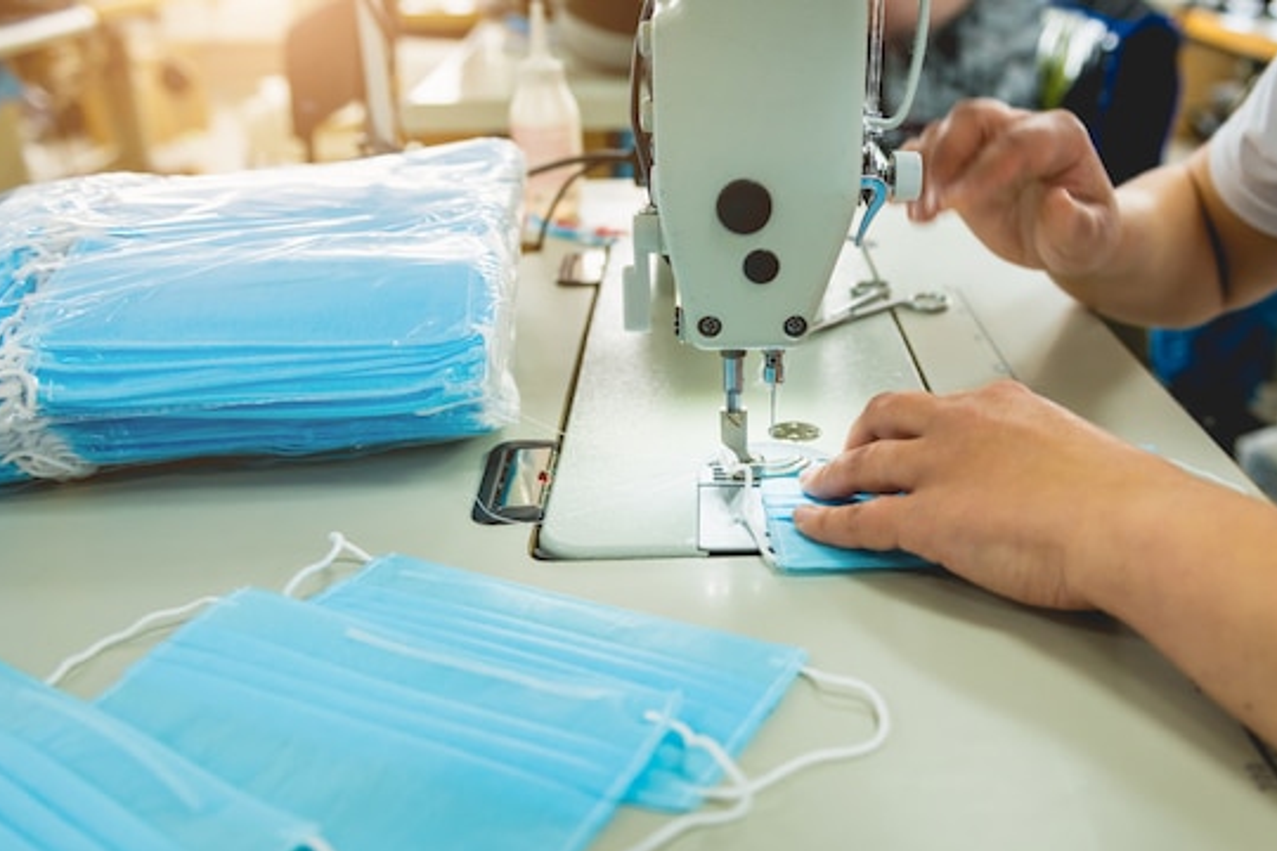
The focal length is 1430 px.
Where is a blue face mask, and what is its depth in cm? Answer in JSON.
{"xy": [587, 651], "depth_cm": 50.6}
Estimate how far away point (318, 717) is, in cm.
47.3
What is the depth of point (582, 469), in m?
0.63
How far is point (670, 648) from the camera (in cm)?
51.0
